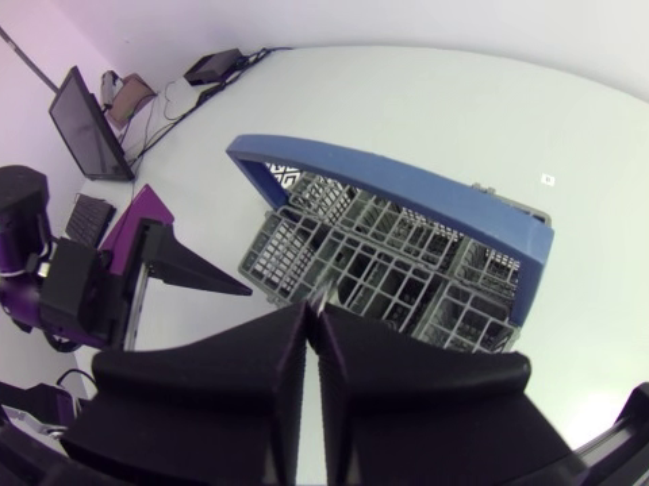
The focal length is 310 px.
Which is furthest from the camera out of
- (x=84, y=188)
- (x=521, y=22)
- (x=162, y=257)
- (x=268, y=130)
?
(x=84, y=188)

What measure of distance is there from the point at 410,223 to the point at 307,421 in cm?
23.2

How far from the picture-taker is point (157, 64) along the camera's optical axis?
1.28 metres

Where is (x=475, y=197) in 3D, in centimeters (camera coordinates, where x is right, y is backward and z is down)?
(6.0, -11.1, -1.7)

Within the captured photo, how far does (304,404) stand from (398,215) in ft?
0.73

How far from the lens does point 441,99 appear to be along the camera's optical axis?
42.5 centimetres

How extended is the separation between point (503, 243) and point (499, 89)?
429 millimetres

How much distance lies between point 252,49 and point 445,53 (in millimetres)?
657

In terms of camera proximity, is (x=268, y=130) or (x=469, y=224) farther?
(x=268, y=130)

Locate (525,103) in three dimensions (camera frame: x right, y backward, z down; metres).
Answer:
(0.306, -0.356, -0.206)

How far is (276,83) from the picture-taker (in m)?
0.66

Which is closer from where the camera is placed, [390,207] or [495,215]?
[495,215]

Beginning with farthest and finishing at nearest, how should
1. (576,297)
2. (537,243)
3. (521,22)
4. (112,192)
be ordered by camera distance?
(112,192) → (521,22) → (576,297) → (537,243)

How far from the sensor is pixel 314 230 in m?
0.25

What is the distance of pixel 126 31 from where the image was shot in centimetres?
107.2

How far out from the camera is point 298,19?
63.1cm

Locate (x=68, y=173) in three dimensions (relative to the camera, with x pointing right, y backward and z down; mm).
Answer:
(-2051, -1784, -529)

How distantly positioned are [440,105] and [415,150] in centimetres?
10.1

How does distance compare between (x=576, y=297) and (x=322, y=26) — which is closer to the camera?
(x=576, y=297)

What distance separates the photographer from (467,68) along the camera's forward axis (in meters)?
0.43

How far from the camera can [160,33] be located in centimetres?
97.7

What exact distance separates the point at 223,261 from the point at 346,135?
0.901 ft

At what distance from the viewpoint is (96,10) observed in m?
0.95
